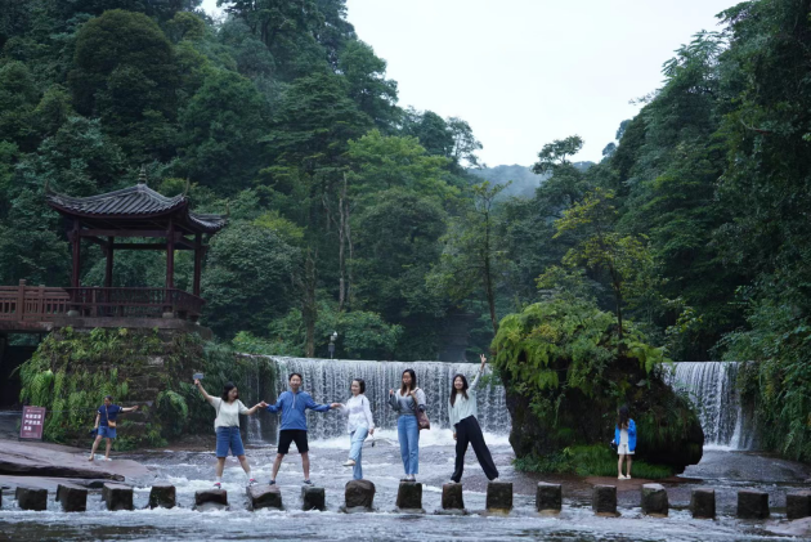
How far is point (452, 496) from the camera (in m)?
11.164
